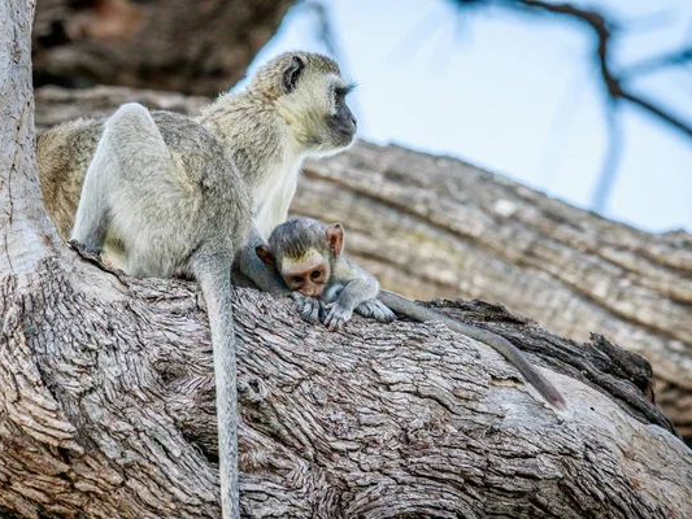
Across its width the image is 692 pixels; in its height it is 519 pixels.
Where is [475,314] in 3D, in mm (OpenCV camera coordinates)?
(765, 325, 11449)

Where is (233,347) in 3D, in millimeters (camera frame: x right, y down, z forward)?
(-477, 370, 8221)

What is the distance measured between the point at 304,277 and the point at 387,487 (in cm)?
221

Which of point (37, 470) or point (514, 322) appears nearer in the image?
point (37, 470)

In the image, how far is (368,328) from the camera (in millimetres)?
9664

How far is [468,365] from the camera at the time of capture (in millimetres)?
9450

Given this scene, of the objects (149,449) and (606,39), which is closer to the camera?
(149,449)

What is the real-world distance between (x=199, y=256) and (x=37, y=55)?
10529mm

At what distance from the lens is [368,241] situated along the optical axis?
17.6 meters

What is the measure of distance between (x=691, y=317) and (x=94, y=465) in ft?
29.6

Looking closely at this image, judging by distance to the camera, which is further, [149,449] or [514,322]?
[514,322]

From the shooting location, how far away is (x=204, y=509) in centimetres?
771

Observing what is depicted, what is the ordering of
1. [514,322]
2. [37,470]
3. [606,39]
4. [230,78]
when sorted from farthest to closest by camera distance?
[230,78] → [606,39] → [514,322] → [37,470]

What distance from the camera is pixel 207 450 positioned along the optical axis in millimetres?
8065

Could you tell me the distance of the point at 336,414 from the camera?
28.8 feet

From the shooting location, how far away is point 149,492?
7656mm

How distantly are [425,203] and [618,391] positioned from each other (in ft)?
22.2

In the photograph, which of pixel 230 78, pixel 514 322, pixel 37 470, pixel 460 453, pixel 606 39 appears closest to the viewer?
pixel 37 470

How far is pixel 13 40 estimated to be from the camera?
8.50 meters

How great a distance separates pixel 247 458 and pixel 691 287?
8.31 meters

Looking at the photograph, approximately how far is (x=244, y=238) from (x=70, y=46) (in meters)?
9.71

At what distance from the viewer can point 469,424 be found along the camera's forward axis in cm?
910

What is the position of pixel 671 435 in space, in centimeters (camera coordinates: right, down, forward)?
(178, 96, 1059)
